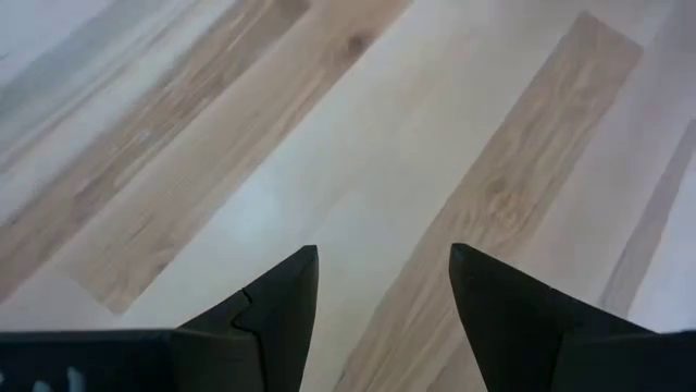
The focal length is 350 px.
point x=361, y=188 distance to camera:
18.2 cm.
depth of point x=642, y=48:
22.1 cm.
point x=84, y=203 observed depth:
16.9 cm.
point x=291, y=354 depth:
7.6 cm.
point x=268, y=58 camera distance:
19.8 cm.
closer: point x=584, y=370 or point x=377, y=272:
Point x=584, y=370.
